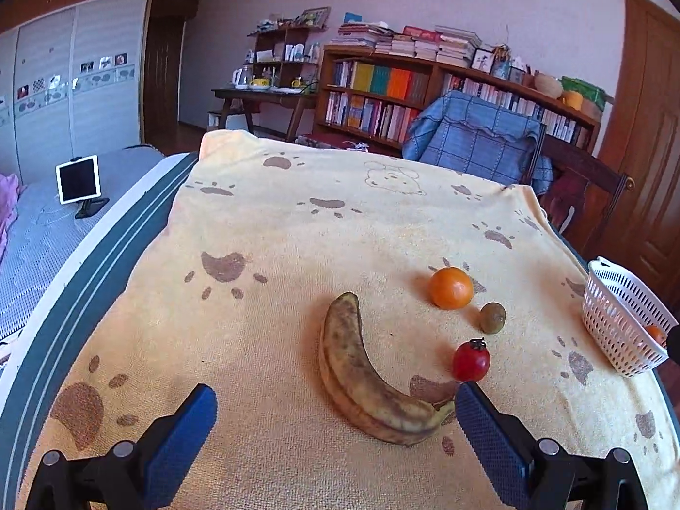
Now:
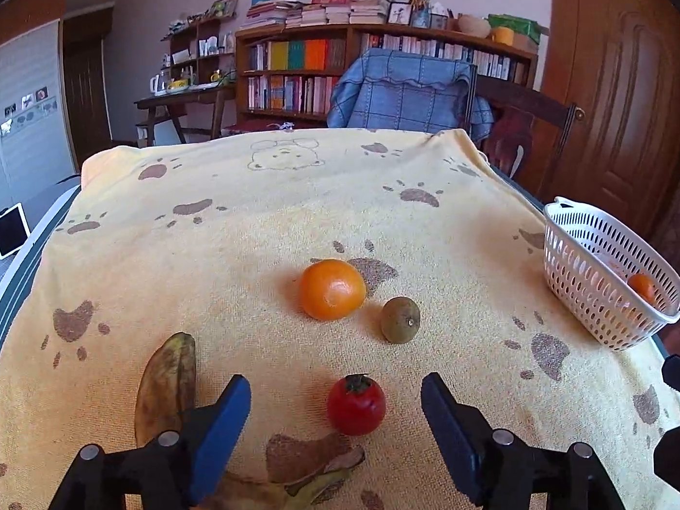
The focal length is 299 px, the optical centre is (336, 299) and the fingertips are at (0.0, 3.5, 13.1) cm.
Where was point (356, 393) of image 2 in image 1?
[478, 350]
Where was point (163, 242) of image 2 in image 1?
[309, 224]
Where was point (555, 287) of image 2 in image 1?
[588, 323]
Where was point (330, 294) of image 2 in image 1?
[455, 289]
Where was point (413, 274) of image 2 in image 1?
[495, 293]
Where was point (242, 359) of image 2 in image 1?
[389, 322]
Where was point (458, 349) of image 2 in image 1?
[523, 347]
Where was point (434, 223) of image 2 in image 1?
[509, 260]
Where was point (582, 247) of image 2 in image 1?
[611, 293]
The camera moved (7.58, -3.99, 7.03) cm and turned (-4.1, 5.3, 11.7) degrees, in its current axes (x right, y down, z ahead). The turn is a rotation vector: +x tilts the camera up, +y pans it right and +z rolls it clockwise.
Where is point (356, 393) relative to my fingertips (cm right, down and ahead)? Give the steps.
Same point in image 1: (478, 350)
Lens distortion: too large to triangulate
Estimated depth ≈ 13.0 cm
Right of the camera = (x - centre x) * depth / focal length = (356 - 336) * 13.0 / 299 = 0.9 cm
Down from the camera = (y - centre y) * depth / focal length = (393 - 299) * 13.0 / 299 = 4.1 cm
Offset = (right, down, depth) - fingertips = (0.9, 4.1, 13.0) - (0.0, 3.5, 13.1) = (0.9, 0.6, -0.1) cm
Would closing now pinch that exact spot? yes
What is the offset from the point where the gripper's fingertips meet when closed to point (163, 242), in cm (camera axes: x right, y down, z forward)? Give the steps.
Same point in image 1: (309, 224)
Lens distortion: too large to triangulate
Estimated depth ≈ 22.3 cm
Right of the camera ≈ -14.9 cm
Down from the camera ≈ -5.0 cm
Offset = (right, down, depth) - fingertips = (-14.9, -5.0, 22.3) - (0.0, 3.5, 13.1) = (-14.9, -8.5, 9.2) cm
Would closing now pinch that exact spot? no
